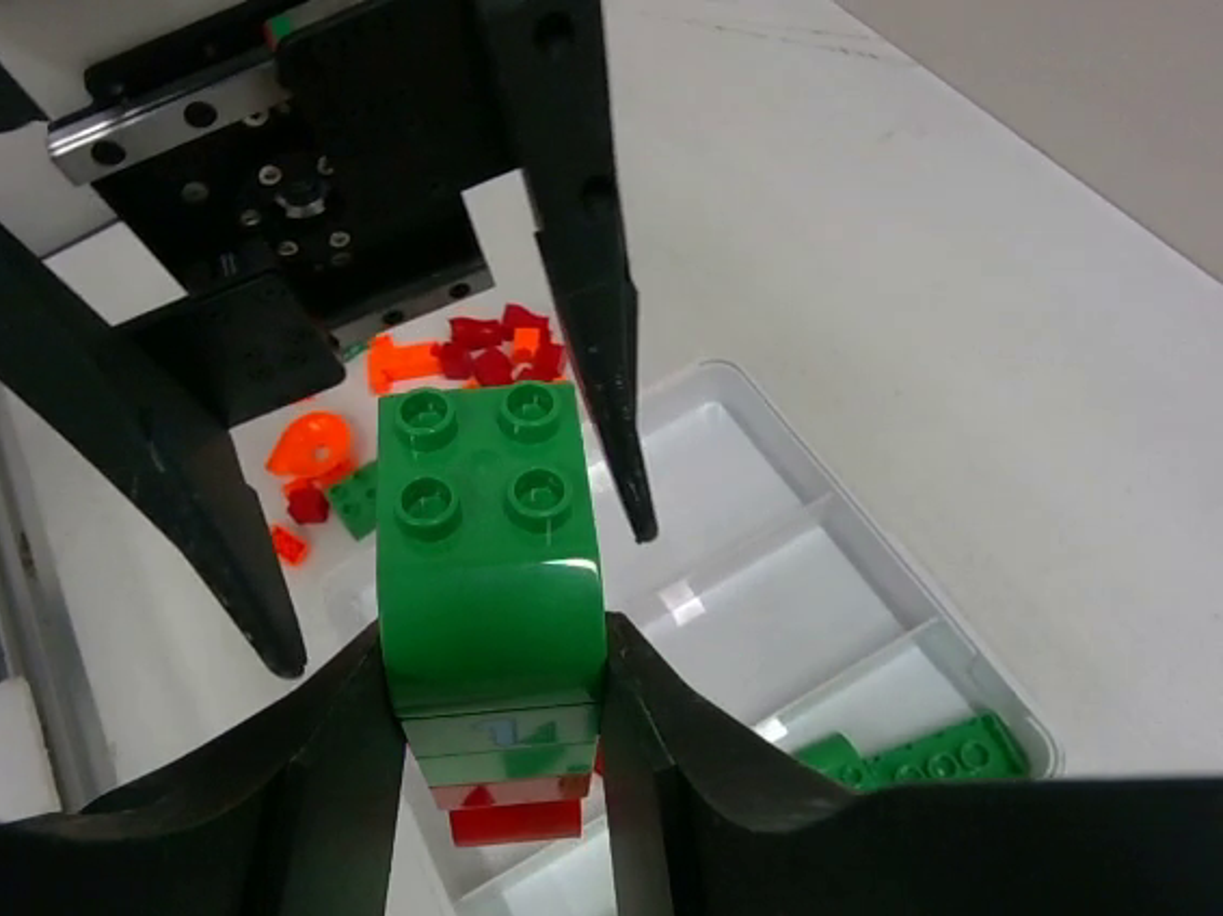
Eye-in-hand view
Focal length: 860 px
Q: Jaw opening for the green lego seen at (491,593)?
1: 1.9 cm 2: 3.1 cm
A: 2
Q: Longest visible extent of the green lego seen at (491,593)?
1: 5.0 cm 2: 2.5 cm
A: 1
